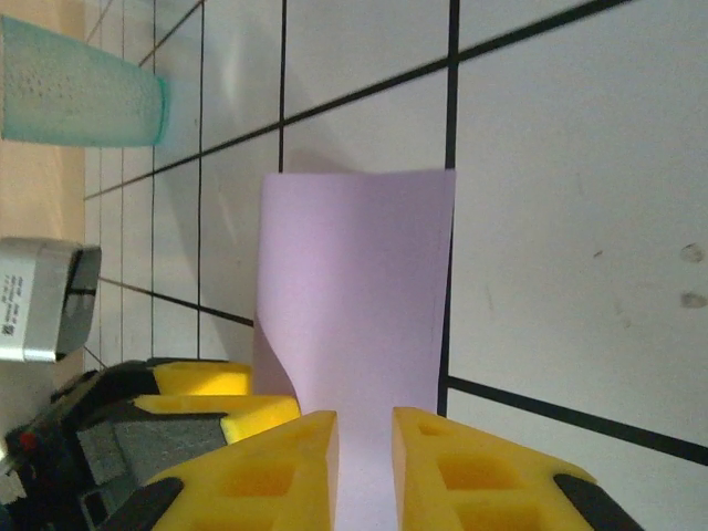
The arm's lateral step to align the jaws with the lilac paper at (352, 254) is 3 millimeters to the left.
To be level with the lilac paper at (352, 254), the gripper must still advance 88 millimeters.
